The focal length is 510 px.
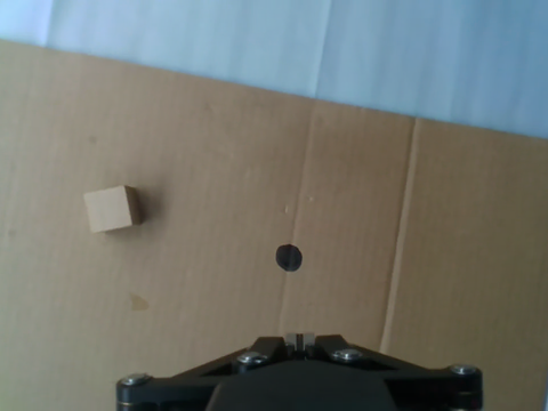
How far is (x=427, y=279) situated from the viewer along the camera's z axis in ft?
1.394

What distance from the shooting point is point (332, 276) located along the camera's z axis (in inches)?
16.67

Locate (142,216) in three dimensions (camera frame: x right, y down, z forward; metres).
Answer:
(-0.105, 0.009, 0.420)

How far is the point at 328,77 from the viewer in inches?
16.98

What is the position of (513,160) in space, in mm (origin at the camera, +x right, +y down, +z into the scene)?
(204, -38, 429)

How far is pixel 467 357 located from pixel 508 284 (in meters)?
0.071

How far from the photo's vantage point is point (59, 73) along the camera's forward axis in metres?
0.421

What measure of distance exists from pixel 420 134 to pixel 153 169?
0.222 meters

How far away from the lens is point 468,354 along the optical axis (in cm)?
42.5

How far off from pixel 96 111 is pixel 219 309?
0.611 feet

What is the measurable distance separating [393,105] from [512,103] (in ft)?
0.343

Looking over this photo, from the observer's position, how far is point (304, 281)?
1.388 ft

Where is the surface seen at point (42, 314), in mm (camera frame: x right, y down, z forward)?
(-179, 85, 418)

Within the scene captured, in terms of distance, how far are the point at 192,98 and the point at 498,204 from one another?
0.887ft

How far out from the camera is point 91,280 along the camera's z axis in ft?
1.375

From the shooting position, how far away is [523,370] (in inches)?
16.76

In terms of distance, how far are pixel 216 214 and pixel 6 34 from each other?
21.7 cm

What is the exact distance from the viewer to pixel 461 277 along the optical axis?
42.6cm
